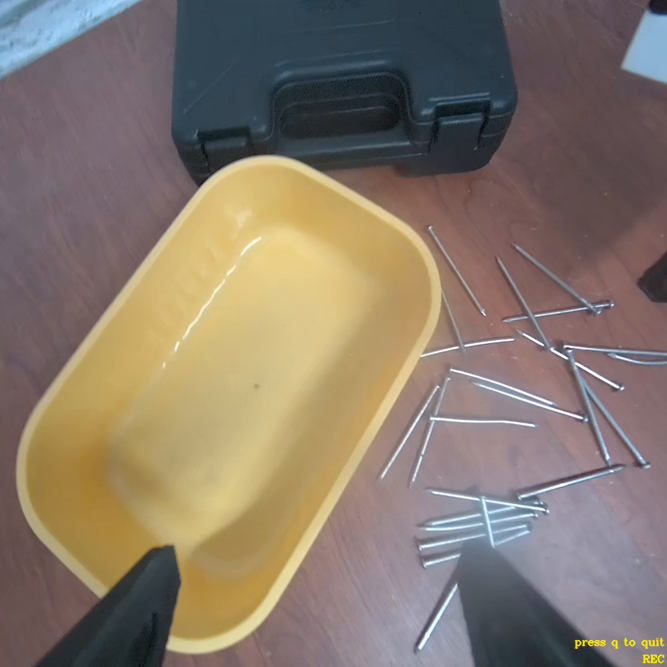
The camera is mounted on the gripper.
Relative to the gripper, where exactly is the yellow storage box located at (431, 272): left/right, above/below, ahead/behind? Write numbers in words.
right two inches, up one inch, forward six inches
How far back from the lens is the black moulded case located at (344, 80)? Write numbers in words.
ten inches
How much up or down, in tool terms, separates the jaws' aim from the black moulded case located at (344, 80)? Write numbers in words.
up five inches
